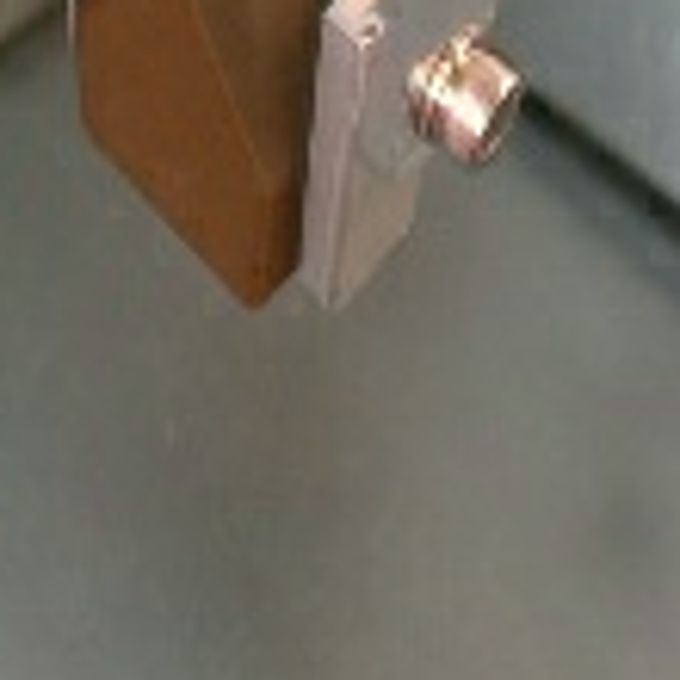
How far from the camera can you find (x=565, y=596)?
0.731ft

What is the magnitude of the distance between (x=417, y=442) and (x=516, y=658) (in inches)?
1.69

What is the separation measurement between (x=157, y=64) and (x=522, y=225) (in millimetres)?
164

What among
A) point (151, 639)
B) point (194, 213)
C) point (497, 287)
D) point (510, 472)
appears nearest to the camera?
point (194, 213)

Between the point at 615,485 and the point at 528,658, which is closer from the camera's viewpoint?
the point at 528,658

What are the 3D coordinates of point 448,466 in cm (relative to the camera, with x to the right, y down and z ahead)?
(2.4, 2.2, 23.2)

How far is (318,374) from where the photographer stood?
237 mm

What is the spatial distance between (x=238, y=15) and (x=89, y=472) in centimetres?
11.7

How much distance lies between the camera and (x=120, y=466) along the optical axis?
0.21 metres

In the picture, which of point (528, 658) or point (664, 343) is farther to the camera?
point (664, 343)

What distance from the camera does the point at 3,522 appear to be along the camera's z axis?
0.20 meters

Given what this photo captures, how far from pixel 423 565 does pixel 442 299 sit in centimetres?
5.8

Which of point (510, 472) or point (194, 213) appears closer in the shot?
point (194, 213)

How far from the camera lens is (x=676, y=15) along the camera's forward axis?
27.1cm

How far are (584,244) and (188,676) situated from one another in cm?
14.1

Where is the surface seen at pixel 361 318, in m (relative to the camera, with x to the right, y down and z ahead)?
(0.005, -0.004, 0.247)

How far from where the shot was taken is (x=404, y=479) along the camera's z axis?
0.749ft

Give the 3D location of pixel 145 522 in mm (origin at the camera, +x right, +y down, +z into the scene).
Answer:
(-43, 30, 210)

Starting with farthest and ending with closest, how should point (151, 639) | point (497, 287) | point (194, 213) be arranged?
point (497, 287) → point (151, 639) → point (194, 213)

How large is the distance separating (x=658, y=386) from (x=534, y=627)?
0.06 meters

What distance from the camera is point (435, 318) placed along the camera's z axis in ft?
0.83

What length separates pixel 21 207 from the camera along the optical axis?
243mm

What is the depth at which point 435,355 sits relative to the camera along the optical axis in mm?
246
